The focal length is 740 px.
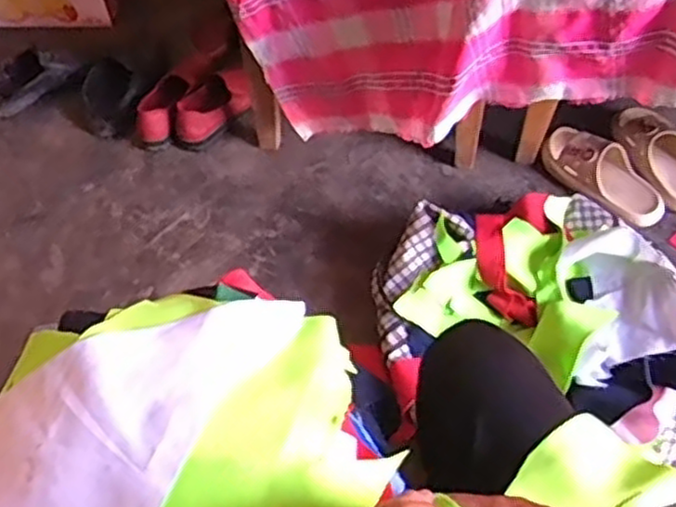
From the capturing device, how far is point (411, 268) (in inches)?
42.49

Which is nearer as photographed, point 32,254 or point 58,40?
point 32,254

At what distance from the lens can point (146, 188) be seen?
1268 millimetres

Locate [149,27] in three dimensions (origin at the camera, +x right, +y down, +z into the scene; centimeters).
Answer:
(-37.9, -45.7, 146.1)

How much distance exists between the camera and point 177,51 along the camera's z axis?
4.902 ft

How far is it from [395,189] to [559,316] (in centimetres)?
36.1

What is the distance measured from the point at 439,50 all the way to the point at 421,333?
389mm

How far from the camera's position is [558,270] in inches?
41.80

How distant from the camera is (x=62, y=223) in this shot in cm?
123.4

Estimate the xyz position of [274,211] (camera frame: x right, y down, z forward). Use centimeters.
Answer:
(-10.7, -7.4, 123.9)

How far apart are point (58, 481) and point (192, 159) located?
0.857 metres

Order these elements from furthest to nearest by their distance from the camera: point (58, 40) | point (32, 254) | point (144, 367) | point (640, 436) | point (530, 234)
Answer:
point (58, 40) > point (32, 254) > point (530, 234) > point (640, 436) > point (144, 367)

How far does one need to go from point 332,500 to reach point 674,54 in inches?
26.20

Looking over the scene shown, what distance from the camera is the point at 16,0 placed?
141.7cm

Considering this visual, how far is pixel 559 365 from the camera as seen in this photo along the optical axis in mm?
976

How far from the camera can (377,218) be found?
1217 millimetres

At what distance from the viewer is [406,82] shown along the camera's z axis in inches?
41.56

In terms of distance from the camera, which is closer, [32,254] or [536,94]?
[536,94]

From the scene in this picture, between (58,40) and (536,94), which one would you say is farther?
(58,40)

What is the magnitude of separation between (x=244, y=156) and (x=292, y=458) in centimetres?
85.0

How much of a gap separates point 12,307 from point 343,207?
53.9cm

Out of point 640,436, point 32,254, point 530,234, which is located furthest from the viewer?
point 32,254

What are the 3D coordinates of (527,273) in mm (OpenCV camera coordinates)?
(270, 26, 1067)
